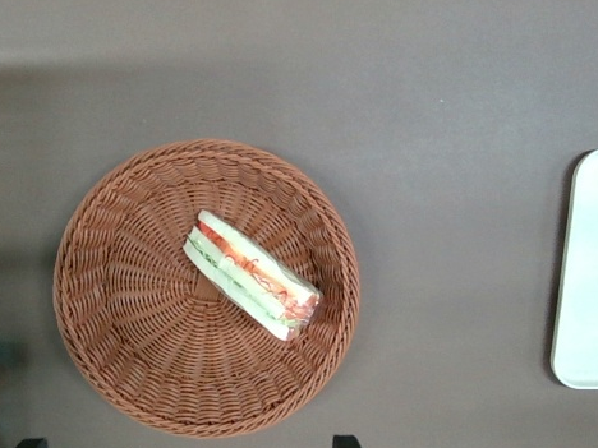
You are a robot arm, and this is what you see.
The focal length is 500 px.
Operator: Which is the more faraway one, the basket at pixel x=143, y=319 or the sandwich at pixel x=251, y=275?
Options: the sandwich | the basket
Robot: the basket
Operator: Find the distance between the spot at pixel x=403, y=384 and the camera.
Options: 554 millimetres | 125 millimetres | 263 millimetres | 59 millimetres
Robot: 554 millimetres
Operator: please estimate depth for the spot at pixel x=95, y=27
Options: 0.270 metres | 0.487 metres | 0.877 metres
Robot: 0.487 metres
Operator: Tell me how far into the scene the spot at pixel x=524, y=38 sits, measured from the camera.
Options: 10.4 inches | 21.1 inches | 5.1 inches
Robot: 21.1 inches
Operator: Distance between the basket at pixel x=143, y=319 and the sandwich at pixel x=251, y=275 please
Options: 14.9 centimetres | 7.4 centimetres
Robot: 14.9 centimetres
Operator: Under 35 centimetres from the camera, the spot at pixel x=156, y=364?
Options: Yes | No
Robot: No
